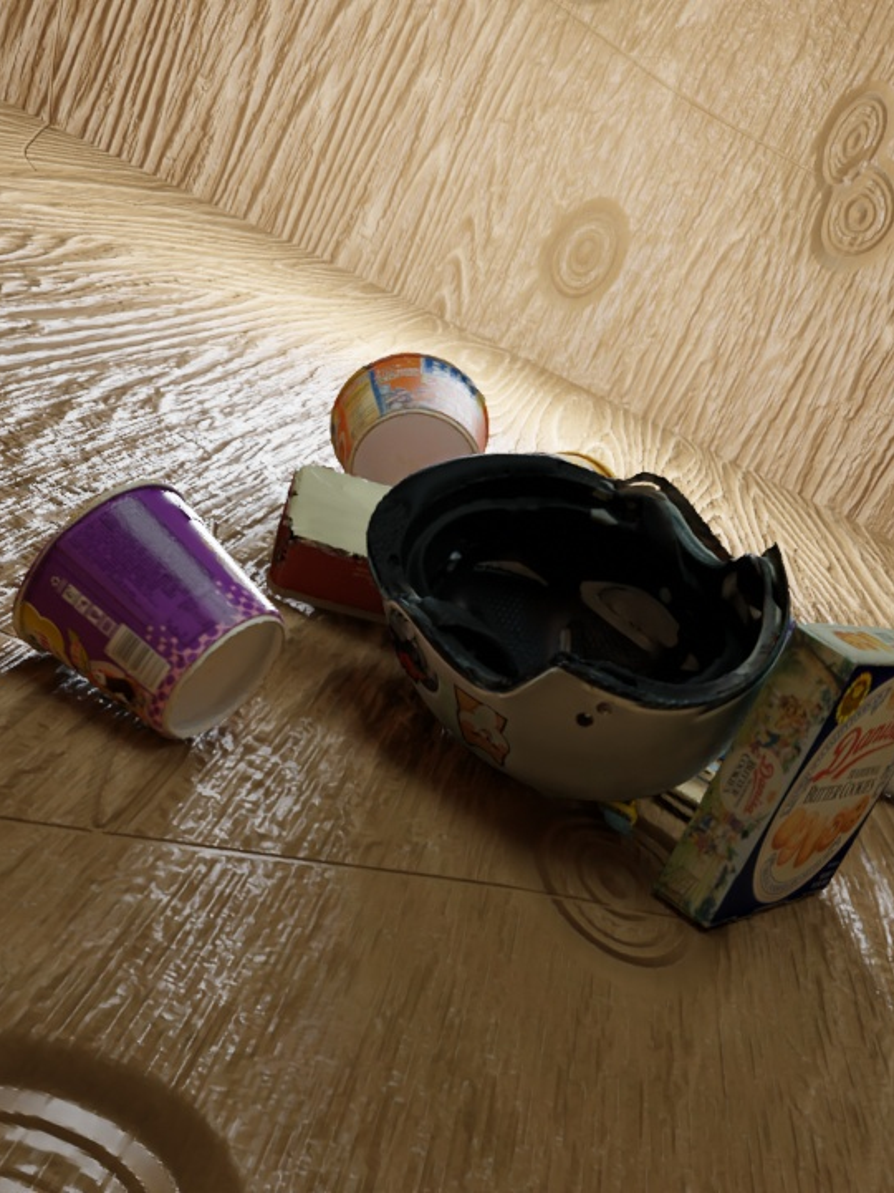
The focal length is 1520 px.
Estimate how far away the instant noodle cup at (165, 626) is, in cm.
77.9
